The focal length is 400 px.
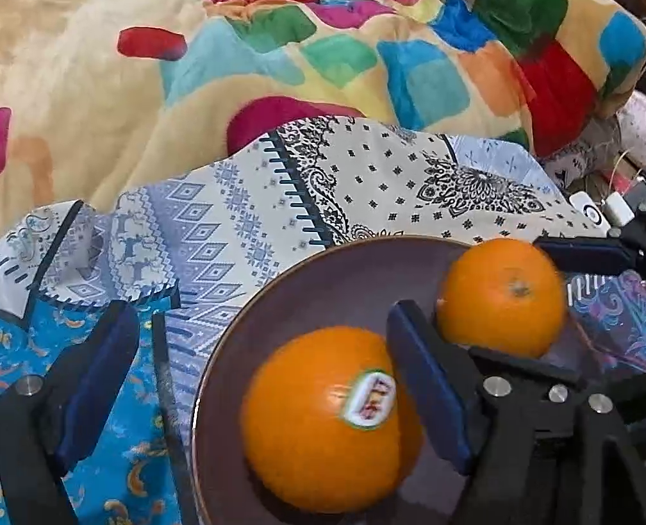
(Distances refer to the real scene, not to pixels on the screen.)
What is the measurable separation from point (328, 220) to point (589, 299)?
0.191 metres

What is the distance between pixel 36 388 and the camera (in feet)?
0.214

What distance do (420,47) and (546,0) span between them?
0.242m

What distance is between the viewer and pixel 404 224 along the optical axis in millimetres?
281

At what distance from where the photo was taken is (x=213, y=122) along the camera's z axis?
0.290 m

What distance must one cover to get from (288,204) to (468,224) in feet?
0.417

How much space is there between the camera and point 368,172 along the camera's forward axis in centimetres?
31.1

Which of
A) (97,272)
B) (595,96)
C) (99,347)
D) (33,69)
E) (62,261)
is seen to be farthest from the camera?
(595,96)

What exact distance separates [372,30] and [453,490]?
0.487m

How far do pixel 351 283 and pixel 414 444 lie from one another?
0.311ft

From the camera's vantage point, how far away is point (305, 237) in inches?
10.67

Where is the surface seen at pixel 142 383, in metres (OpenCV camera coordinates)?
(-0.079, 0.058, 0.160)

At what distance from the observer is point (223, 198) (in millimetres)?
290

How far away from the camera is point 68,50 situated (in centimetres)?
32.6

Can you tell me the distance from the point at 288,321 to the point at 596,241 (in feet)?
0.498

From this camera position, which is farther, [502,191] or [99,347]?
[502,191]

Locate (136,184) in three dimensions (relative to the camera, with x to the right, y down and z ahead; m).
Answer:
(-0.146, -0.059, 0.281)

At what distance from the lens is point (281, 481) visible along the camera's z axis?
10.7 centimetres

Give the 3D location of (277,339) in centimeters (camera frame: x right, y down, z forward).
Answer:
(-1.9, 3.4, 17.2)

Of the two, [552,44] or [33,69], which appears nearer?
[33,69]

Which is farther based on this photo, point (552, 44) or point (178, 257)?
point (552, 44)

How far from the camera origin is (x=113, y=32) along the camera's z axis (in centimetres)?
35.4

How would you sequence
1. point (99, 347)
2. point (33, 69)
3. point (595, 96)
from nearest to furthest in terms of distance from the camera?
1. point (99, 347)
2. point (33, 69)
3. point (595, 96)
